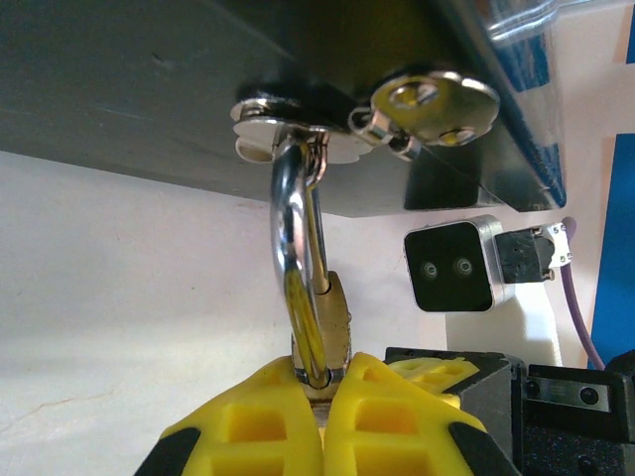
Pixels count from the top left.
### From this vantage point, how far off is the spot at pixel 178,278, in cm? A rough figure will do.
Somewhere near 14 centimetres.

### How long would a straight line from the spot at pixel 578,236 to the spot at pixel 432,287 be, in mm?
I get 502 millimetres.

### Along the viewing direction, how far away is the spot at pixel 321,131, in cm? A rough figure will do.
It's roughly 6 centimetres from the lens.

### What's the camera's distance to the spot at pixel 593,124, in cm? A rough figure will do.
Somewhere near 59 centimetres.

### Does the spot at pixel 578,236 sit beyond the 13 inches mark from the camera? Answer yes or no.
Yes

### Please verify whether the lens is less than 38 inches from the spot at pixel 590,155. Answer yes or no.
Yes

